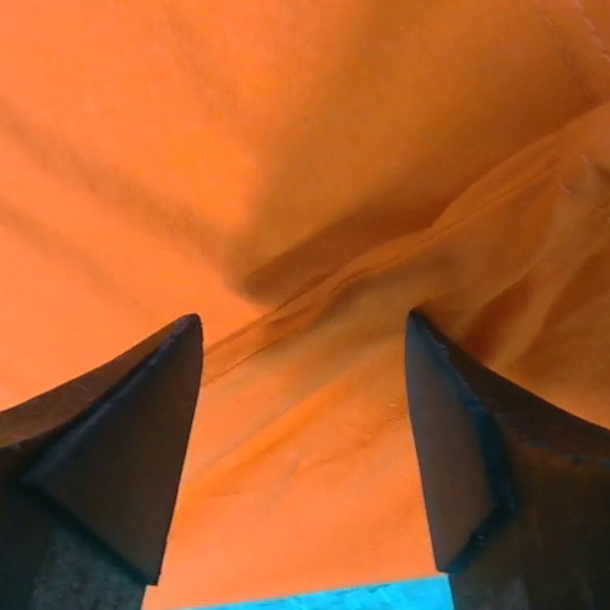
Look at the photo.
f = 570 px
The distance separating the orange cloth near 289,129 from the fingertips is two inches.
